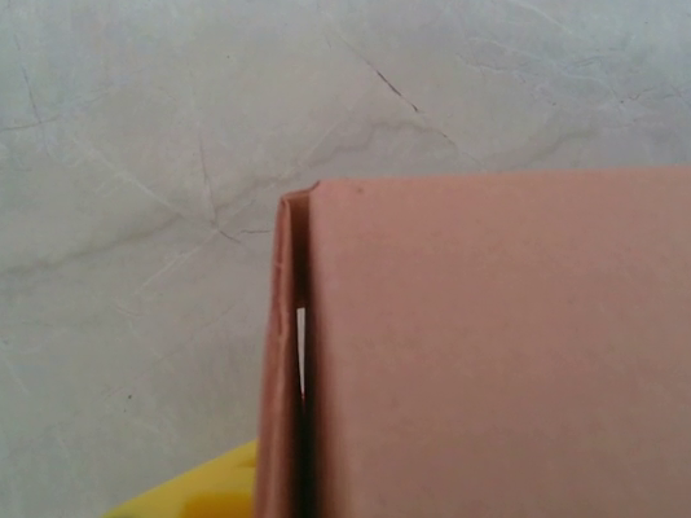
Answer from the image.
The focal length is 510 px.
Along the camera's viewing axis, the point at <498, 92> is 0.165 metres out.
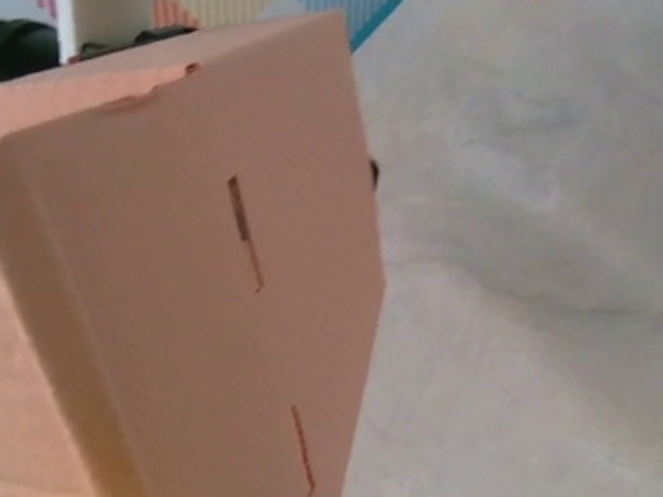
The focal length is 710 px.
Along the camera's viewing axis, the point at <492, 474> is 0.333 metres out.
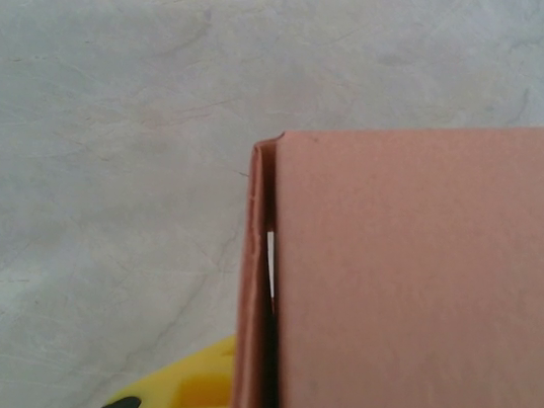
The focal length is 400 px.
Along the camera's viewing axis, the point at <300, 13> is 0.345 metres out.
